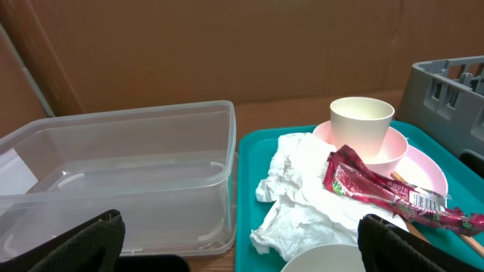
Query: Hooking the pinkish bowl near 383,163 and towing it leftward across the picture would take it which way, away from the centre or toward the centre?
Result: Toward the centre.
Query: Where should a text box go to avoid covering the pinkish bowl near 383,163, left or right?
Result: Left.
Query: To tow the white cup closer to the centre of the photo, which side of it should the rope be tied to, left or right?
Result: Left.
